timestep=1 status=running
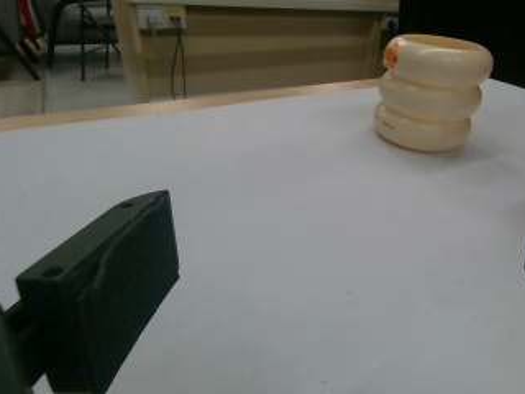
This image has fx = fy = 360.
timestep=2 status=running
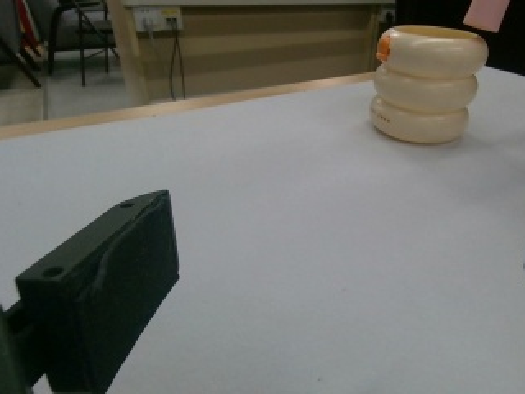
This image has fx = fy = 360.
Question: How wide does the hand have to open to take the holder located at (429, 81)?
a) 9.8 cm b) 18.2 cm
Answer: a)

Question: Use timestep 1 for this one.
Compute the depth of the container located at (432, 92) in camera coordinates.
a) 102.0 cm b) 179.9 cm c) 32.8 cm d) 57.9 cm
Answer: c)

